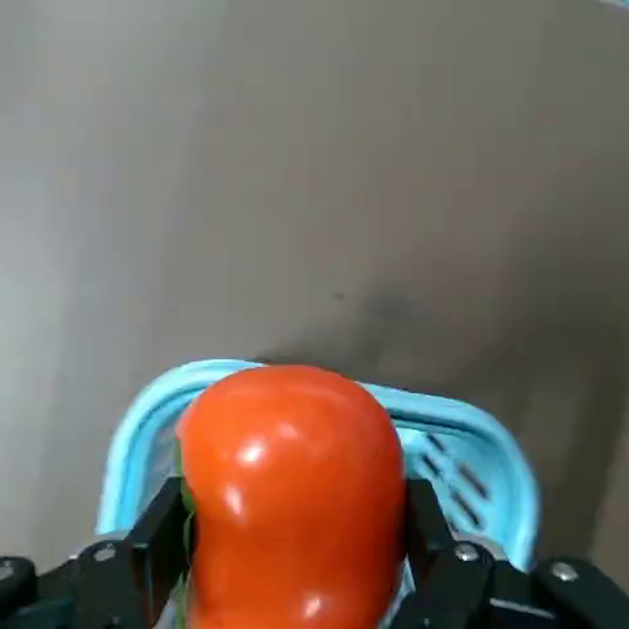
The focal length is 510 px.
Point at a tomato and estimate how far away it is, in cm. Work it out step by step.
Location: (294, 461)
Edge pixels: (193, 497), (404, 497)
Size in pixels = 404 - 193 = 211 px
Physical size ≈ 5.5 cm
Distance from the camera = focal length * physical size / size in pixels = 510 * 5.5 / 211 = 13.3 cm
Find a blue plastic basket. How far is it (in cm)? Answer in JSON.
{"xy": [477, 442], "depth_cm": 24.3}
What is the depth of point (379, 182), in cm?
37.1
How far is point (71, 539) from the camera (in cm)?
38.1
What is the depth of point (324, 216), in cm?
37.0
